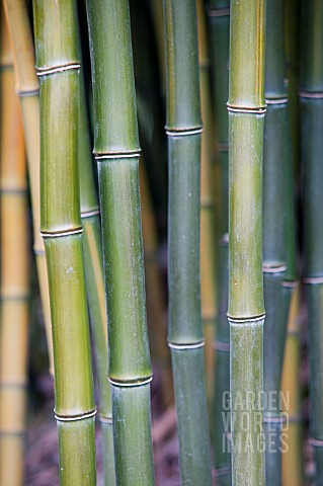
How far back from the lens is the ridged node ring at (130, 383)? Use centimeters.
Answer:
109.6
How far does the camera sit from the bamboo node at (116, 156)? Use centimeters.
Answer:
105.7
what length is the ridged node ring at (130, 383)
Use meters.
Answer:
0.044
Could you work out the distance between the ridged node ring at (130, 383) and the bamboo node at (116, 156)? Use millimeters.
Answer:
244
